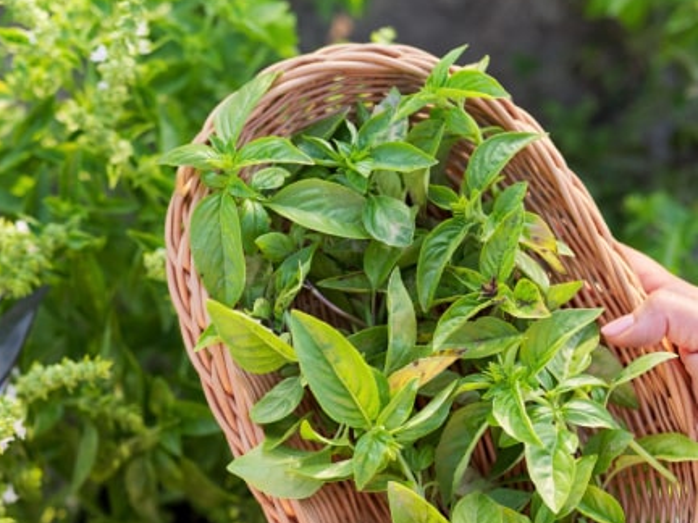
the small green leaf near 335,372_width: 26 mm
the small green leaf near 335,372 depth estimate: 680 mm
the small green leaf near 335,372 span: 60 mm
